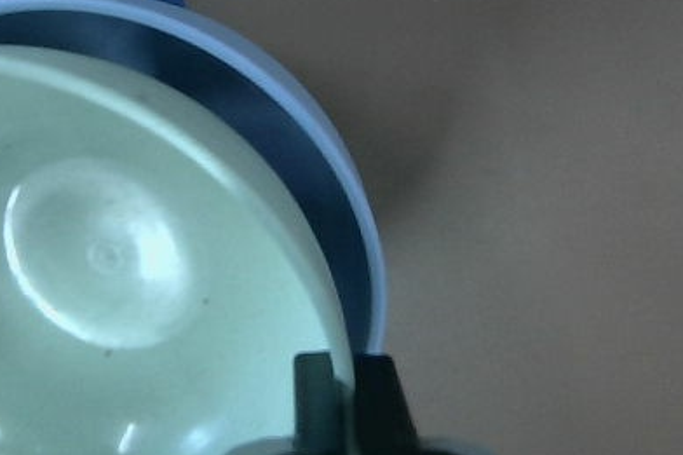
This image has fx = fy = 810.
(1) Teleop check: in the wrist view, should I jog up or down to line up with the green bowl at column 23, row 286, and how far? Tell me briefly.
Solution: Approximately 0.7 cm up.
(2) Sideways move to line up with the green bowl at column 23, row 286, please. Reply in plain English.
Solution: 8.1 cm to the left to line up with the green bowl at column 23, row 286.
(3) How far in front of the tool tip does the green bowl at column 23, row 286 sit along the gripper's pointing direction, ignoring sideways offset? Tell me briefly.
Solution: 5.2 cm forward.
